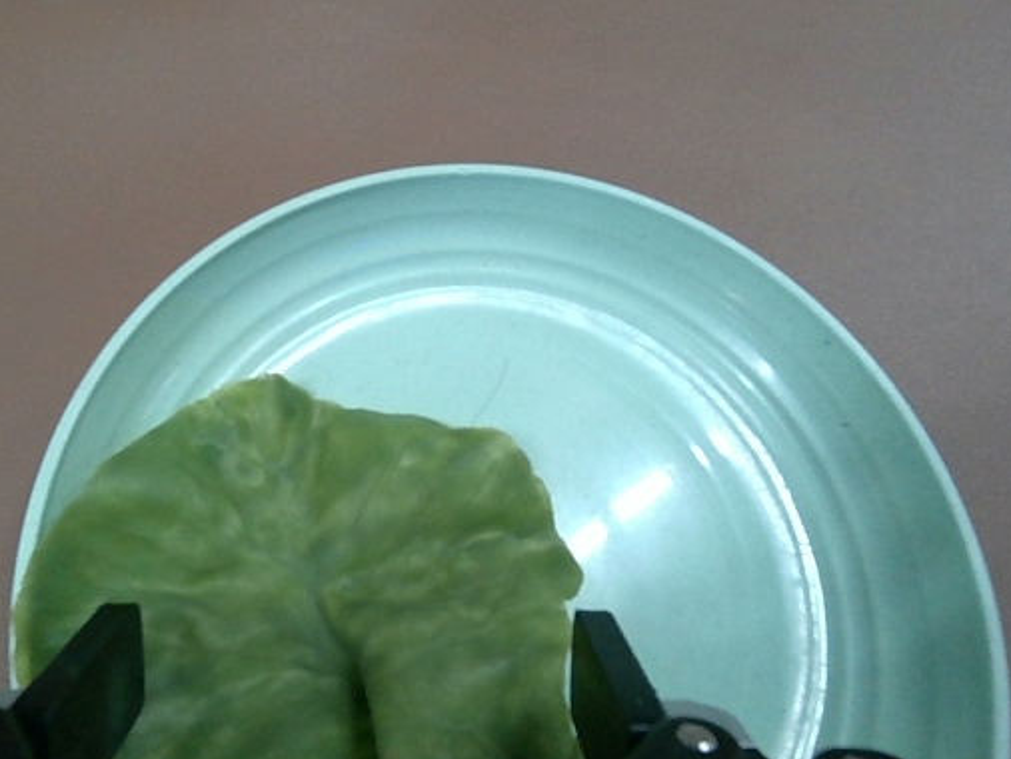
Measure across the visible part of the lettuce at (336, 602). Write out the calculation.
Real span: about 10.3 cm
Endpoints: (16, 602), (564, 602)
Span in pixels = 564 - 16 = 548 px
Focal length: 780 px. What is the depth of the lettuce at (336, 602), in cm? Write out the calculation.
Depth = focal length * real span / span in pixels = 780 * 10.3 / 548 = 14.7 cm
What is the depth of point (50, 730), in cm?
11.5
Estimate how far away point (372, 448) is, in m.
0.16
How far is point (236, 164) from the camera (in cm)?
23.2
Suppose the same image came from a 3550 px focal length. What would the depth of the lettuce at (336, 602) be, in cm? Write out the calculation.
Depth = focal length * real span / span in pixels = 3550 * 10.3 / 548 = 66.7 cm
